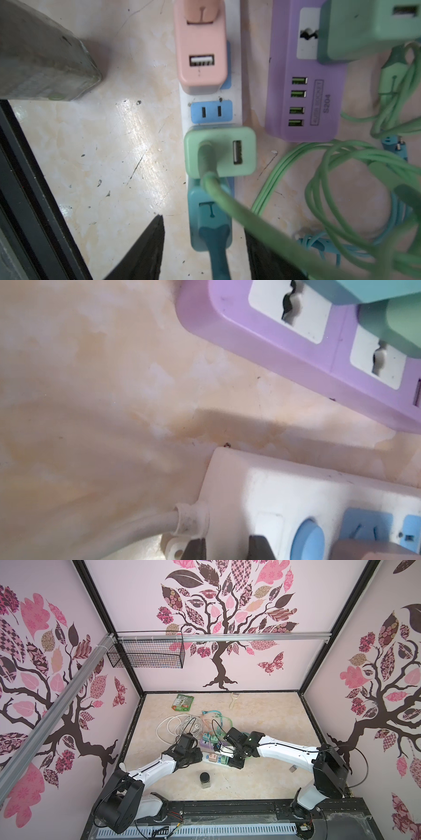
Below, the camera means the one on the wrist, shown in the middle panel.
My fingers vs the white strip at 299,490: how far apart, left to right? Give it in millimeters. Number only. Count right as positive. +29
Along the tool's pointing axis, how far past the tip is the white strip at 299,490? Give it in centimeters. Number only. 1.9
